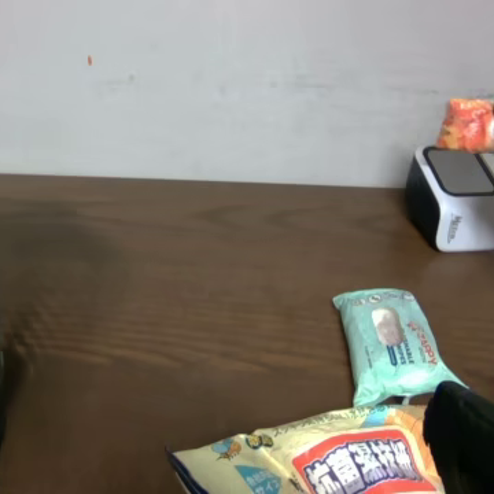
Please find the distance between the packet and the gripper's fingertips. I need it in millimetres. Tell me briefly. The packet is 437 mm away.
